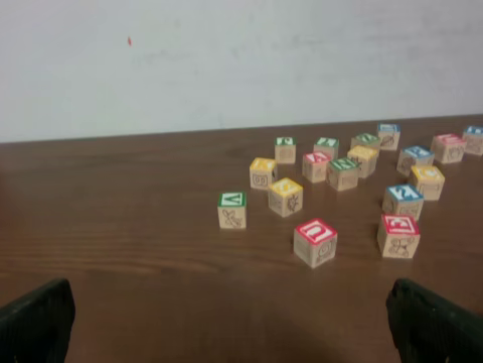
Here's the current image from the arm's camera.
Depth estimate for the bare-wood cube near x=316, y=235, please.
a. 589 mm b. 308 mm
b. 308 mm
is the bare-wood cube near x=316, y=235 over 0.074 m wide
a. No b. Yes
a. No
